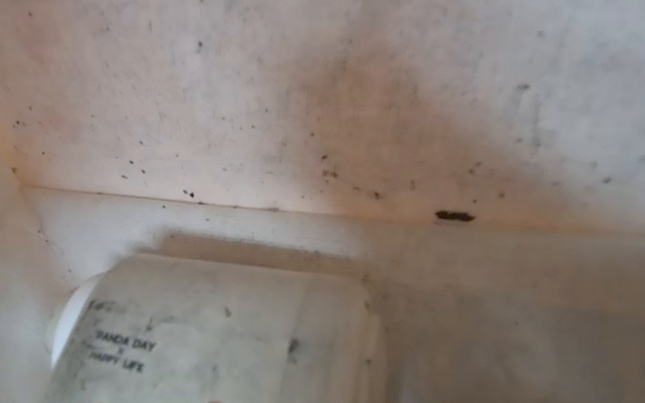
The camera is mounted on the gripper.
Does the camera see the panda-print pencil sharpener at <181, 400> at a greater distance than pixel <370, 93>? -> No.
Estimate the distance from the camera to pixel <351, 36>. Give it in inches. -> 4.2
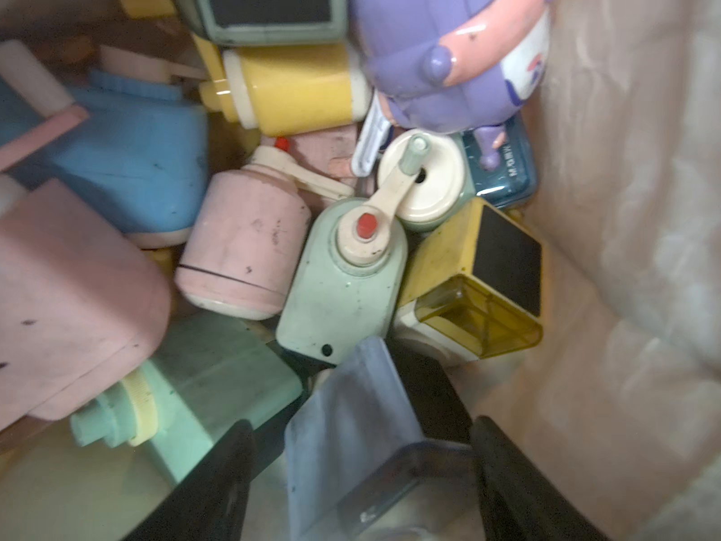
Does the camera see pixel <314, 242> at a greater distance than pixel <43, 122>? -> Yes.
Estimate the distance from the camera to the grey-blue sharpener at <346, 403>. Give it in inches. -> 5.0
